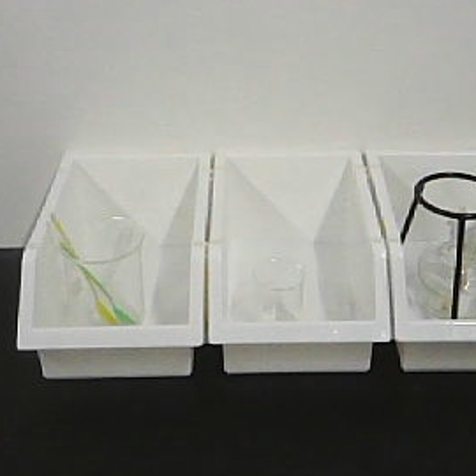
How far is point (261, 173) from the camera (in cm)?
91.3
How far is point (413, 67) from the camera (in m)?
0.878
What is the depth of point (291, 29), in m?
0.861
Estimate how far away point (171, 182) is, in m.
0.911
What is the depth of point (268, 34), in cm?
86.4
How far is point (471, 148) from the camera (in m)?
0.910
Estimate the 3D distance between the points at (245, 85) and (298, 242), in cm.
18.5
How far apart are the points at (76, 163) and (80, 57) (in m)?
0.114
